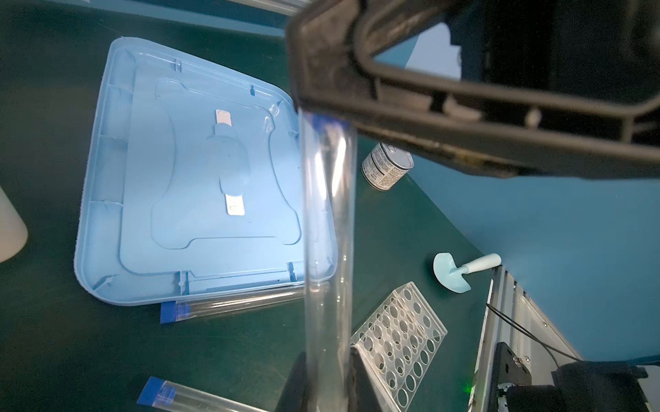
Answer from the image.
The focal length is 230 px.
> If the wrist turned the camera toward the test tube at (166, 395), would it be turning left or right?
left
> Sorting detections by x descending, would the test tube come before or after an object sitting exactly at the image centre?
after
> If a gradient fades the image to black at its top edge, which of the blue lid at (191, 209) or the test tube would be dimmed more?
the blue lid
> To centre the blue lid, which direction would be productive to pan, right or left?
left
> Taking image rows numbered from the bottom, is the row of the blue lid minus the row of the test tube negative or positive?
positive
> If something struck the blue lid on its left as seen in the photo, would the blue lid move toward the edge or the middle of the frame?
the middle
